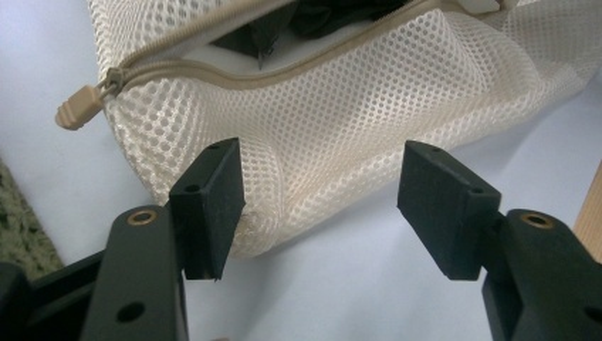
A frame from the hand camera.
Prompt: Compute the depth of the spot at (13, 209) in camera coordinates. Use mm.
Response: approximately 120 mm

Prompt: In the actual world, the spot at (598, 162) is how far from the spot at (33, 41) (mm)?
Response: approximately 368 mm

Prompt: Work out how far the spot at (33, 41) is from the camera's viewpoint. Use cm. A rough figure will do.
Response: approximately 20 cm

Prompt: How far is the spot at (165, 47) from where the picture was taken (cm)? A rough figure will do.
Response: approximately 12 cm

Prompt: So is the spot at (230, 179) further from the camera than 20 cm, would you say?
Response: nope

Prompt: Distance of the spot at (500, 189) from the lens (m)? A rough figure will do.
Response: approximately 0.17 m

